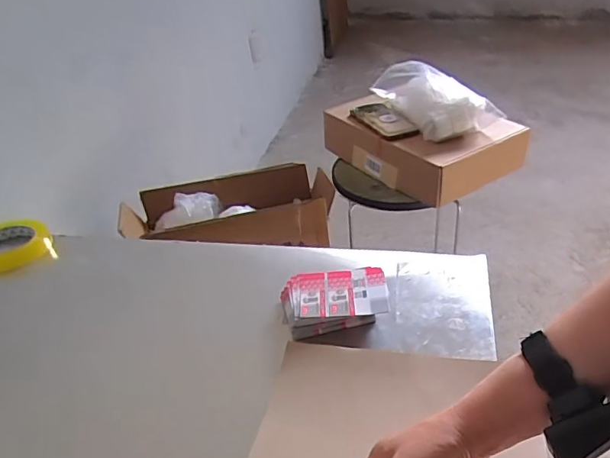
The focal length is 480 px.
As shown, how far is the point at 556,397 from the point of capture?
1.069 feet

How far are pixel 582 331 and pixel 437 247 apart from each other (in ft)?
3.930

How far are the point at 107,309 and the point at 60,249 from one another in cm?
17.8

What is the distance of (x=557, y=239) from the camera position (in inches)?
58.30

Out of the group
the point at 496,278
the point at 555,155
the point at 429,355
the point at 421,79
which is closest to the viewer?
the point at 429,355

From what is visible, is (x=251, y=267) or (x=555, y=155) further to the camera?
(x=555, y=155)

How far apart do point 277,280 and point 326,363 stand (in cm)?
18.0

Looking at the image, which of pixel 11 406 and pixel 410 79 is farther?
pixel 410 79

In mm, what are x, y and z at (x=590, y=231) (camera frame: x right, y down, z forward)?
(962, 1, 1511)

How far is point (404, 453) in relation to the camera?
353 millimetres

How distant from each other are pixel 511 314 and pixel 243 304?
0.813m

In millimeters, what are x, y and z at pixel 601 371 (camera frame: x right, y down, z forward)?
(224, 106, 325)

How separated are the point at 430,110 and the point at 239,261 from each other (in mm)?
460

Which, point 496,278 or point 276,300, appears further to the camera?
point 496,278

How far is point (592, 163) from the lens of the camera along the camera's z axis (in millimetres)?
1903

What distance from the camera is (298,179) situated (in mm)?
1162

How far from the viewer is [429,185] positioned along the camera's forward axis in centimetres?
86.1

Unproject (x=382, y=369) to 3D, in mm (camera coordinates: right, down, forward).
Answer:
(90, 163, 542)

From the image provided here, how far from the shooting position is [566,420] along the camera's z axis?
0.311 m

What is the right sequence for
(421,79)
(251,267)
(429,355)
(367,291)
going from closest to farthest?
1. (429,355)
2. (367,291)
3. (251,267)
4. (421,79)

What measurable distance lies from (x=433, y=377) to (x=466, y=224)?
1081mm

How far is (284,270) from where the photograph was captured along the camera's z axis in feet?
2.366

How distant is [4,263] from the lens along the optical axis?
818 mm
